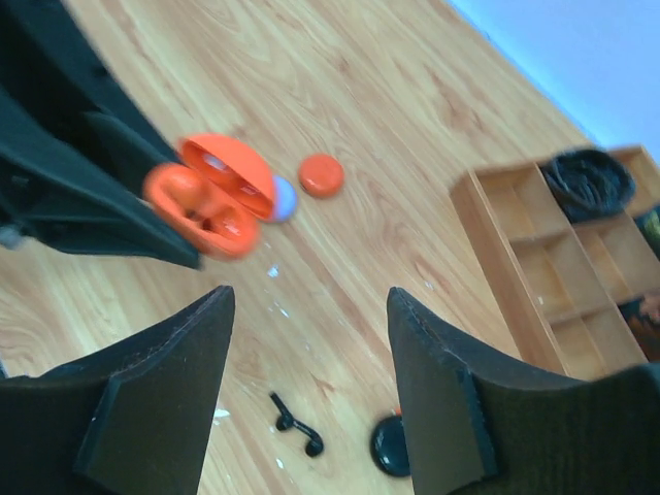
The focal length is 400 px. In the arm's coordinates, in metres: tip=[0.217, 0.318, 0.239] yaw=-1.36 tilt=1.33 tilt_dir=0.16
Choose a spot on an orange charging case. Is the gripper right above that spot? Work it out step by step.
Orange charging case: at (211, 198)
Spot straight below the gripper: (270, 380)
Error right in the image ≈ -0.041 m
Error up in the image ≈ 0.039 m
Image right, in the arm's axes = (cos(yaw), sin(yaw)) = (cos(-1.36), sin(-1.36)) = (0.209, -0.978)
Image up, in the arm's axes = (-sin(yaw), cos(yaw)) = (0.978, 0.209)
Move = error right × image right + error up × image up = -0.041 × (0.209, -0.978) + 0.039 × (0.978, 0.209) = (0.030, 0.048) m
New position = tip + move = (0.217, 0.318) + (0.030, 0.048) = (0.247, 0.366) m
Distance to move = √(0.030² + 0.048²) = 0.057 m
Lined up (within 0.02 m)? 0.057 ≥ 0.02, so no
